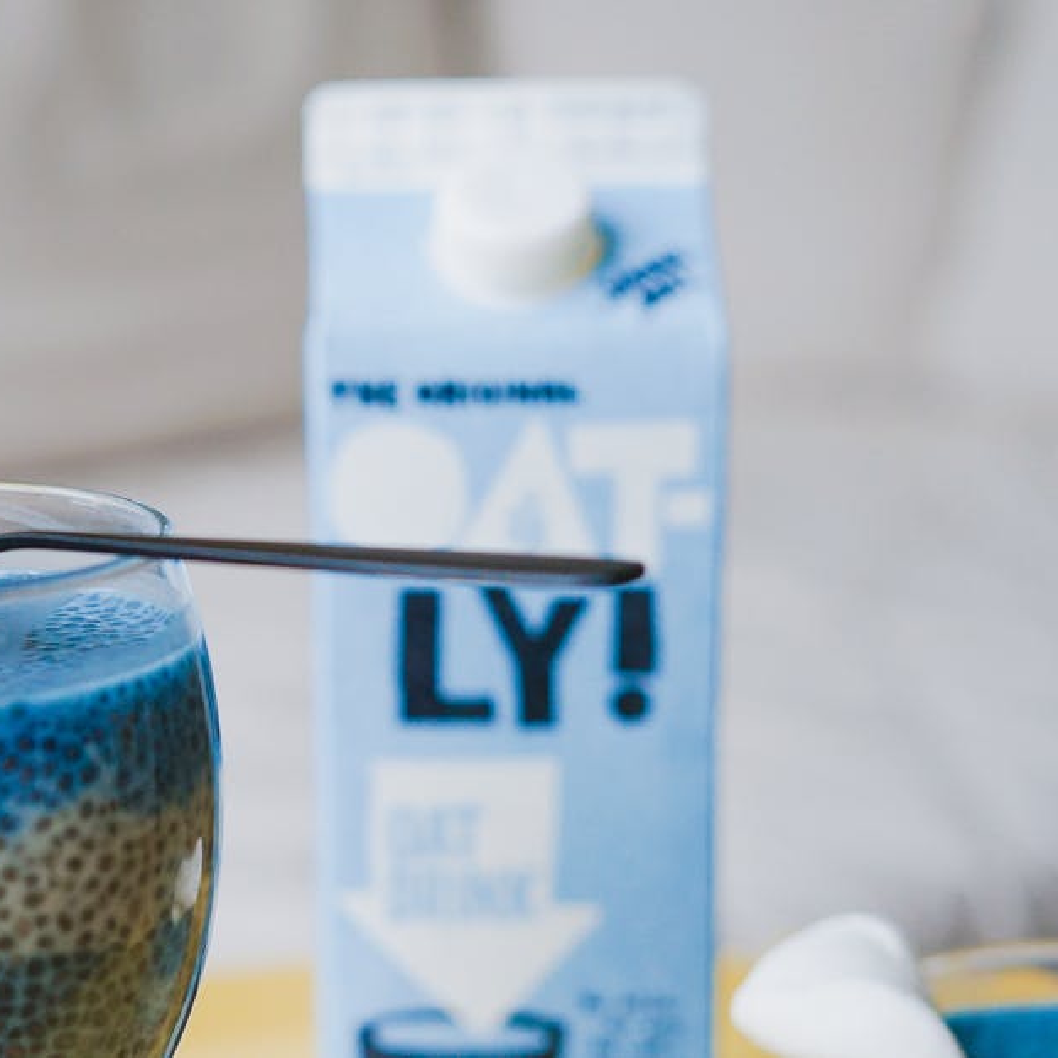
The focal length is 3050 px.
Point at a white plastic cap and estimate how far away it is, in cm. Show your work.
Pixel: (513, 230)
Endpoints: (427, 238), (594, 221)
Size in the image = sqrt((594 - 427)**2 + (238 - 221)**2) = 168 px
Actual size ~ 2.7 cm
Distance from the camera = focal length * actual size / size in the image = 3050 * 2.7 / 168 = 49.0 cm
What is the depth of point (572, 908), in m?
0.519
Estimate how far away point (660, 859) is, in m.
0.518
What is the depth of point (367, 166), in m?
0.528
